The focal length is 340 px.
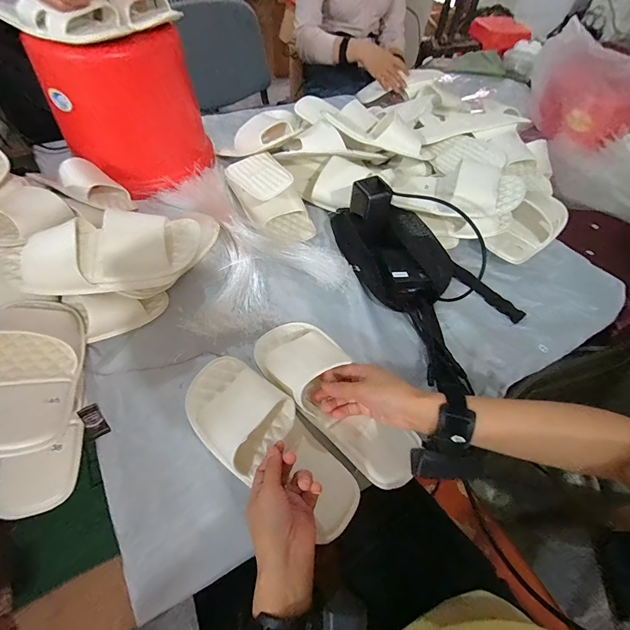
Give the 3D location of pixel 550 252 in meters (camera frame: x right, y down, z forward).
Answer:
(0.467, -0.123, 0.669)

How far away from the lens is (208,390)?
1.471 feet

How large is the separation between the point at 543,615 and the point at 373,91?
133.4 centimetres

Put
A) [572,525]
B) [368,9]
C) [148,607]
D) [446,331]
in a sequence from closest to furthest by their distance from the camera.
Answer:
[148,607]
[446,331]
[572,525]
[368,9]

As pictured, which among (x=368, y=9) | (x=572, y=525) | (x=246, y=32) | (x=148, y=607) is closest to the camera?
(x=148, y=607)

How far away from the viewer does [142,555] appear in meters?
0.351

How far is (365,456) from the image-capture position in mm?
408

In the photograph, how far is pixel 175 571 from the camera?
34.8 centimetres

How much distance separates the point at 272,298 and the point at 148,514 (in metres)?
0.329

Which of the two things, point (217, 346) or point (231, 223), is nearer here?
point (217, 346)

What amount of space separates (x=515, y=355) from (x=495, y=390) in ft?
0.252

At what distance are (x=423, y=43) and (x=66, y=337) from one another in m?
2.407

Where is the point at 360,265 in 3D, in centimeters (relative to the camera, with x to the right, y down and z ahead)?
(7.8, -8.5, 57.5)

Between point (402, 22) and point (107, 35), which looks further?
point (402, 22)

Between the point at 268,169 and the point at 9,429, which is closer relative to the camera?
the point at 9,429

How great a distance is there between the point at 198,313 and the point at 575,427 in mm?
479

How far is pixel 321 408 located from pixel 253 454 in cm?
9.9

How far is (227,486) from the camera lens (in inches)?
15.74

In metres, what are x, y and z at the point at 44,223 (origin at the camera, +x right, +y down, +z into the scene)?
(-0.393, -0.133, 0.490)

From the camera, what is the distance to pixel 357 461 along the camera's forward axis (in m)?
0.405

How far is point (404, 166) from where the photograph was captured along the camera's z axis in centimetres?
74.7

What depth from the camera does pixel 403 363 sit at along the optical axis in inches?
19.89

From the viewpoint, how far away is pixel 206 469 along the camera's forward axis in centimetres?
40.6
